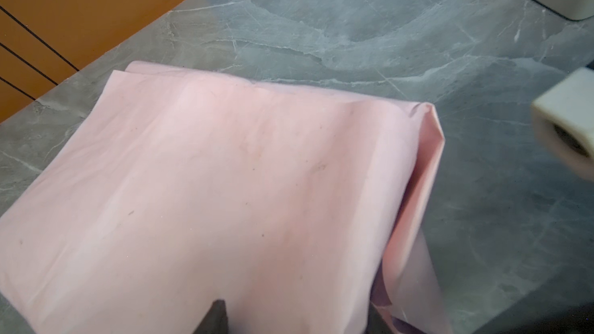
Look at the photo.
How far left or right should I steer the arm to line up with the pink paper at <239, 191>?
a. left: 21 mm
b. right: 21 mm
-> a.
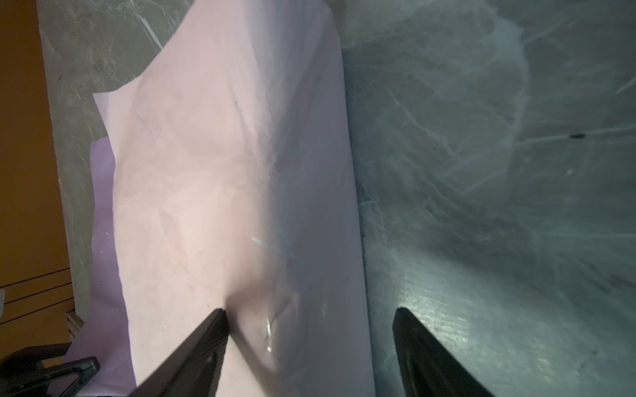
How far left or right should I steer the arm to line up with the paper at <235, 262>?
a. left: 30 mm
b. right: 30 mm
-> a.
